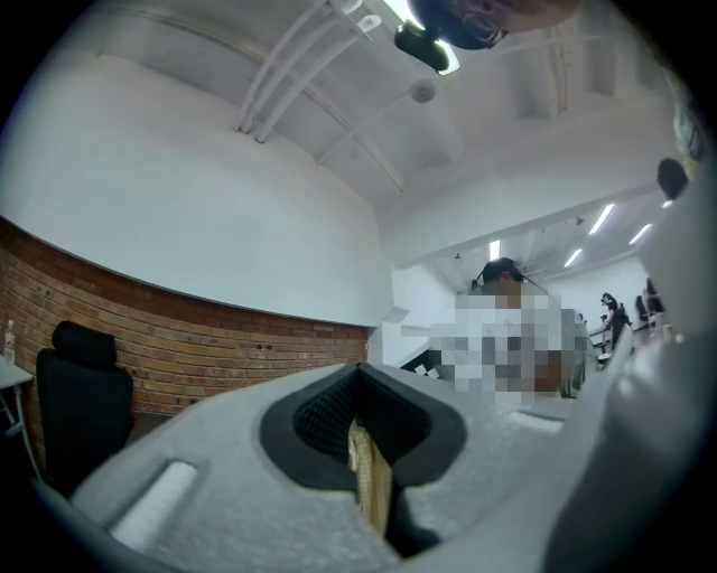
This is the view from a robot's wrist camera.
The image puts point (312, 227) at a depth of 1.43 metres.
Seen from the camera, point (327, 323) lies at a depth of 1.49 metres.
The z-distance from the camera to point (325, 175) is 1.73 metres.
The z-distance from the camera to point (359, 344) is 1.74 metres.
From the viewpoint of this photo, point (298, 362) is 1.19 metres away.
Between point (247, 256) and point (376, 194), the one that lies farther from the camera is point (376, 194).
